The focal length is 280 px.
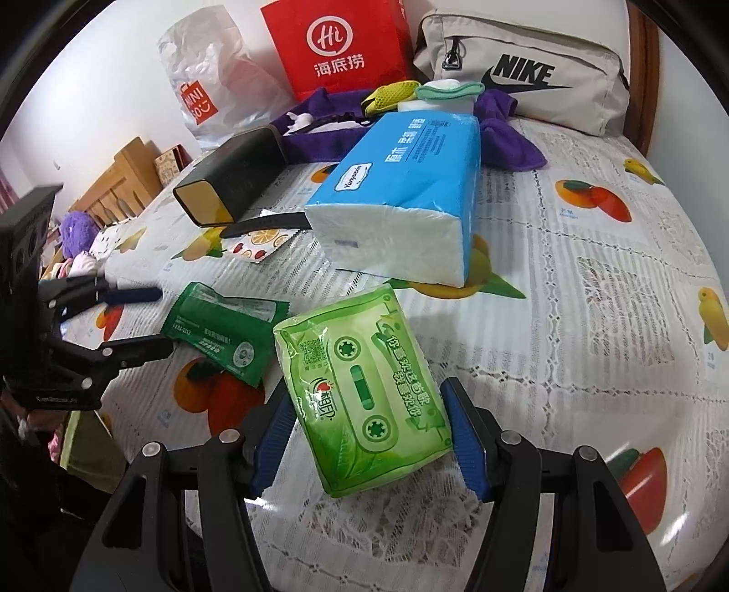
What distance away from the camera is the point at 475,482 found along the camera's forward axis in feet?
0.219

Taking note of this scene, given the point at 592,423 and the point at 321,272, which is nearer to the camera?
the point at 592,423

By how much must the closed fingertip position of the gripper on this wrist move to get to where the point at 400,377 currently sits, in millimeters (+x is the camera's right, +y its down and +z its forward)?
(10, -12, -28)

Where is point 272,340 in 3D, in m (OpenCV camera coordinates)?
(-0.058, 0.018, 0.159)

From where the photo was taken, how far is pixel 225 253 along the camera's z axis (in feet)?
0.762

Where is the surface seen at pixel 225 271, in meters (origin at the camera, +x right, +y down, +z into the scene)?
(-0.125, -0.033, 0.217)

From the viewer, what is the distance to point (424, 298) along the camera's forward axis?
0.161 m

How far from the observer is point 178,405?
0.498 ft

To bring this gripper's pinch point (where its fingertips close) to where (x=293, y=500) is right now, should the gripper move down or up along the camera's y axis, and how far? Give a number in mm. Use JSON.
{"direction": "down", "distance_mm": 55}

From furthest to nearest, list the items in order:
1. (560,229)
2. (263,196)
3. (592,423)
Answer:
(263,196) → (560,229) → (592,423)

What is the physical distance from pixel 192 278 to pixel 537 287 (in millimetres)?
277

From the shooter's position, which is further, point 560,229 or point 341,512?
point 560,229

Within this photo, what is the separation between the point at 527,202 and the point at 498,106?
207 millimetres

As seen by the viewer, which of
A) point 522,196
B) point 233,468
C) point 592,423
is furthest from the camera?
point 522,196

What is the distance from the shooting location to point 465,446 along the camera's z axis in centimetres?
8.2

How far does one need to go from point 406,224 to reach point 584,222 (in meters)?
0.162

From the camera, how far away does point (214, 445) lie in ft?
0.219

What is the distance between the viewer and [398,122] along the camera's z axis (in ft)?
0.617

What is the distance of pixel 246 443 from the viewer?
0.234 feet

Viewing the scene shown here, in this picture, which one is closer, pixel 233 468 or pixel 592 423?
pixel 233 468

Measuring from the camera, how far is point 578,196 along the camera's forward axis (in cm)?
18.7

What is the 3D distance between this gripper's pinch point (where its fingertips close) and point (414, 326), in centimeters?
4.3

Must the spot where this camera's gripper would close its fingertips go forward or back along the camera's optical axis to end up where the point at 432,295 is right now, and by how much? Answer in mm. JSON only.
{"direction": "forward", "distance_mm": 32}

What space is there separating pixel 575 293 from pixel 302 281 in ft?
0.590

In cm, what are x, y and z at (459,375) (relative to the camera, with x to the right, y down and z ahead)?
(4.4, 3.2, 13.1)

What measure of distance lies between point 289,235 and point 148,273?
0.202 m
